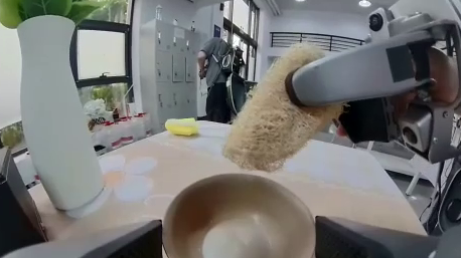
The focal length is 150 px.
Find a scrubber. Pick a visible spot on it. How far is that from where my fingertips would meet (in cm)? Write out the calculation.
Where the fingertips would meet: pixel (249, 216), depth ≈ 11.0 cm
Scrubber: pixel (273, 123), depth ≈ 8.9 cm
Forward = object depth - fingertip depth = 8.9 - 11.0 = -2.1 cm
Right of the fingertips ≈ 1.2 cm
Down from the fingertips ≈ -6.7 cm
Distance = √(forward² + right² + down²) = √((-2.1)² + 1.2² + (-6.7)²) = 7.1 cm
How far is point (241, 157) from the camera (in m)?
0.095
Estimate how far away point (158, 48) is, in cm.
176.1
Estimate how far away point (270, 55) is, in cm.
567.3
